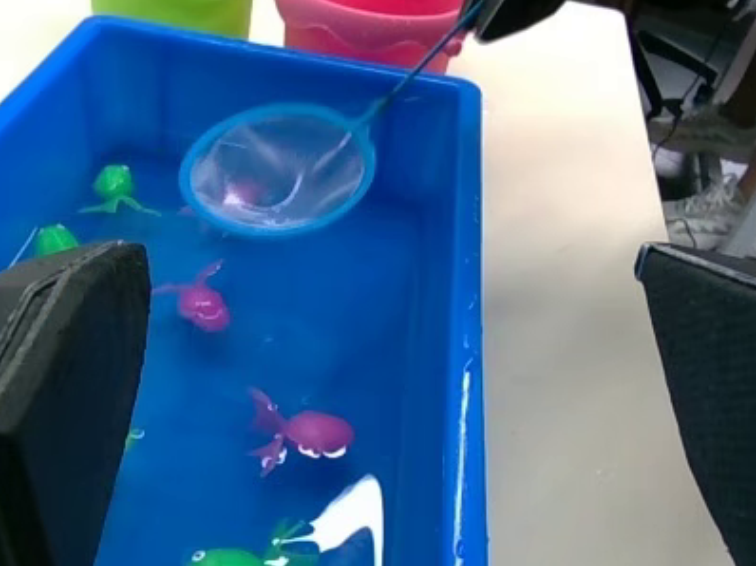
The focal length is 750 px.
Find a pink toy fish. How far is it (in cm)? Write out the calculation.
Location: (320, 435)
Edge pixels: (264, 432), (351, 430)
Size in pixels = sqrt((351 - 264)^2 + (432 - 430)^2) = 87 px
Actual size: about 2.9 cm
Distance from the camera = focal length * actual size / size in pixels = 750 * 2.9 / 87 = 25.0 cm
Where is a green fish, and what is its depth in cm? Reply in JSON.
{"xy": [113, 185], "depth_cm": 33.4}
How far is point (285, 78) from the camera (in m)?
0.325
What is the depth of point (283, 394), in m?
0.257
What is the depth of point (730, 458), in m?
0.077
